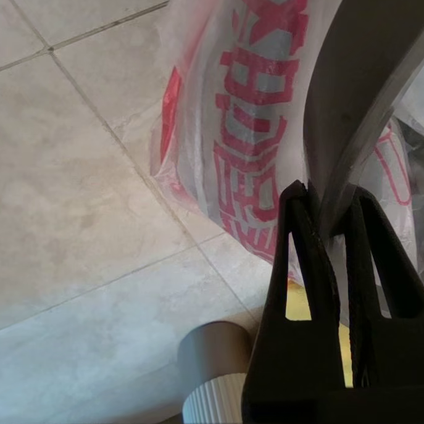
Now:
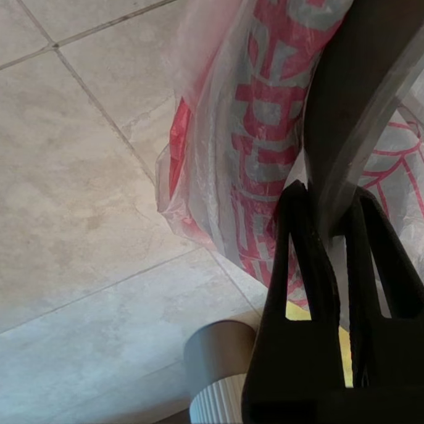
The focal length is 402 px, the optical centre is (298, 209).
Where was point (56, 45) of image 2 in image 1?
[51, 49]
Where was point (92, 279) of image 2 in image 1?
[86, 277]
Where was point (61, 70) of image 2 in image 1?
[56, 72]
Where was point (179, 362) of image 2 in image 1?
[173, 364]
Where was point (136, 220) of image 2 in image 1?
[128, 218]
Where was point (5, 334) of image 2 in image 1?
[1, 333]
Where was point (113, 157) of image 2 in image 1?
[106, 157]
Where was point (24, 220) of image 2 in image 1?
[20, 218]
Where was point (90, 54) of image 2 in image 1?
[83, 57]
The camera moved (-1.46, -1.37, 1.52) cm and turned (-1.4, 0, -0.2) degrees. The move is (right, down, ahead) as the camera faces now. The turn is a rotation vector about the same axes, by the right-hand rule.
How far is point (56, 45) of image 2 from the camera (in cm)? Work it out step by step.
Same point in image 1: (51, 49)
Lens distortion: small
With the camera's turn undone = (51, 49) rotated by (1.4, 0, 0.2) degrees = (49, 37)
Disparity in y = 37 - 45 = -8 px, too small to triangulate
Depth by eye ~ 31.6 cm
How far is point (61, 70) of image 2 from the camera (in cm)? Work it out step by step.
Same point in image 1: (56, 72)
Lens distortion: small
With the camera's turn undone = (56, 72) rotated by (1.4, 0, 0.2) degrees = (54, 60)
Disparity in y = 60 - 70 = -10 px
Pixels from centre = 60 - 209 = -149 px
Depth = (focal length * move down - pixels from centre * move ahead) / disparity = (402 * (-1.37) - (-149) * 1.52) / (-10) = (-550.74 - (-226.48)) / (-10) = -324.26 / (-10) = 32.4 cm
